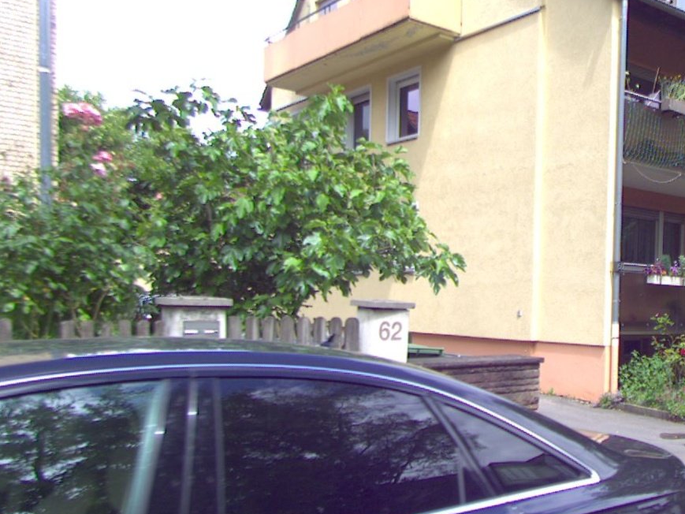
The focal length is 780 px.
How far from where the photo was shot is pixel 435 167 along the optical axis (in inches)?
636

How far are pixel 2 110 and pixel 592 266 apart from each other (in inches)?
336

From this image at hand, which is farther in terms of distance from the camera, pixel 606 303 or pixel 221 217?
pixel 606 303

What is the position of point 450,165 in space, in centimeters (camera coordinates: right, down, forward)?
(219, -176, 1574)

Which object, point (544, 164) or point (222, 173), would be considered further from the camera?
point (544, 164)

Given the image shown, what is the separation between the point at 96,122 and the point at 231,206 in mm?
3779

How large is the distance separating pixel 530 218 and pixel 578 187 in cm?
113

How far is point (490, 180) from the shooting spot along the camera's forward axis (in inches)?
576

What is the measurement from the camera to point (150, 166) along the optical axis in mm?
11780

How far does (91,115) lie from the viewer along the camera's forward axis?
21.9ft

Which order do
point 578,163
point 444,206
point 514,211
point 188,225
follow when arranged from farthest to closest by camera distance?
point 444,206, point 514,211, point 578,163, point 188,225

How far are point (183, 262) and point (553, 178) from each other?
6.37m

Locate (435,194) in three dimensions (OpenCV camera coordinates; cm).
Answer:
(193, -124, 1613)

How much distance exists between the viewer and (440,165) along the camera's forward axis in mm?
16082

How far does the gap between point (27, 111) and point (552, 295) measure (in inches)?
335

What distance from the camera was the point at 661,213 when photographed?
51.4 ft

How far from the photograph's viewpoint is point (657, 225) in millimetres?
15643

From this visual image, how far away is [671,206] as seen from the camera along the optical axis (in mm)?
15597

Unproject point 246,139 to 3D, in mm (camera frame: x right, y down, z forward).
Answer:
(-961, -1166, 8662)

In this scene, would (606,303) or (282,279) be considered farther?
(606,303)

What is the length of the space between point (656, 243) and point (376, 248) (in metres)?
9.41

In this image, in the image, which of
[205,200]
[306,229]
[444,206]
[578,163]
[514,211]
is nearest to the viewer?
[306,229]

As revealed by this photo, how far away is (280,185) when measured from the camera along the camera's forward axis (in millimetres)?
9601
